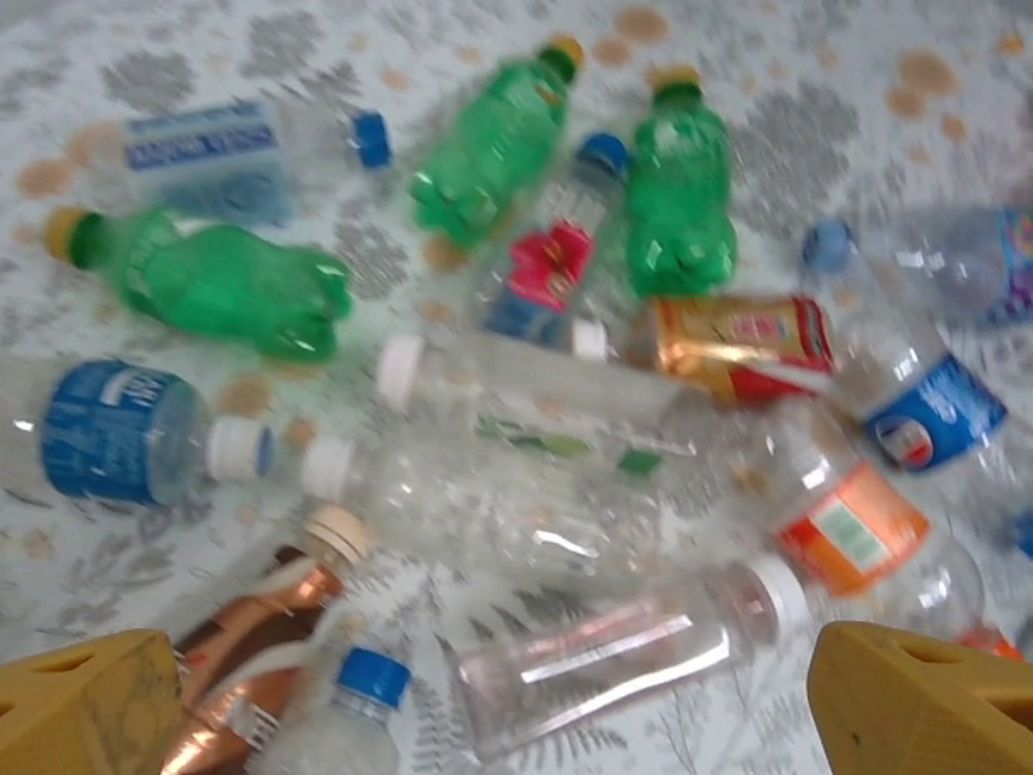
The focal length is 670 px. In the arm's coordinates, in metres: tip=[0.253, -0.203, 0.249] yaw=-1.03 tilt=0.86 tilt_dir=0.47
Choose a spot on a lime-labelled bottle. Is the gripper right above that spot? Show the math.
Lime-labelled bottle: at (682, 243)
Going straight down, the gripper lands at: (452, 694)
Offset right in the image ≈ 0.123 m
Offset up in the image ≈ 0.224 m
Image right, in the arm's axes = (cos(yaw), sin(yaw)) = (cos(-1.03), sin(-1.03)) = (0.515, -0.857)
Image up, in the arm's axes = (-sin(yaw), cos(yaw)) = (0.857, 0.515)
Move = offset right × image right + offset up × image up = 0.123 × (0.515, -0.857) + 0.224 × (0.857, 0.515) = (0.255, 0.010) m
Target = tip + move = (0.253, -0.203) + (0.255, 0.010) = (0.508, -0.193) m
Distance to move = √(0.255² + 0.010²) = 0.255 m
Lined up (within 0.02 m)? 0.255 ≥ 0.02, so no
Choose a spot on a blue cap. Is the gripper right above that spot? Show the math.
Blue cap: at (371, 675)
Going straight down, the gripper lands at: (452, 694)
Offset right in the image ≈ -0.035 m
Offset up in the image ≈ 0.007 m
Image right, in the arm's axes = (cos(yaw), sin(yaw)) = (cos(-1.03), sin(-1.03)) = (0.515, -0.857)
Image up, in the arm's axes = (-sin(yaw), cos(yaw)) = (0.857, 0.515)
Move = offset right × image right + offset up × image up = -0.035 × (0.515, -0.857) + 0.007 × (0.857, 0.515) = (-0.012, 0.034) m
Target = tip + move = (0.253, -0.203) + (-0.012, 0.034) = (0.241, -0.169) m
Distance to move = √((-0.012)² + 0.034²) = 0.036 m
Lined up (within 0.02 m)? 0.036 ≥ 0.02, so no
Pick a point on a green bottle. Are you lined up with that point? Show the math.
Green bottle: at (204, 277)
Going straight down, the gripper lands at: (452, 694)
Offset right in the image ≈ -0.125 m
Offset up in the image ≈ 0.188 m
Image right, in the arm's axes = (cos(yaw), sin(yaw)) = (cos(-1.03), sin(-1.03)) = (0.515, -0.857)
Image up, in the arm's axes = (-sin(yaw), cos(yaw)) = (0.857, 0.515)
Move = offset right × image right + offset up × image up = -0.125 × (0.515, -0.857) + 0.188 × (0.857, 0.515) = (0.097, 0.204) m
Target = tip + move = (0.253, -0.203) + (0.097, 0.204) = (0.350, 0.001) m
Distance to move = √(0.097² + 0.204²) = 0.226 m
Lined up (within 0.02 m)? 0.226 ≥ 0.02, so no
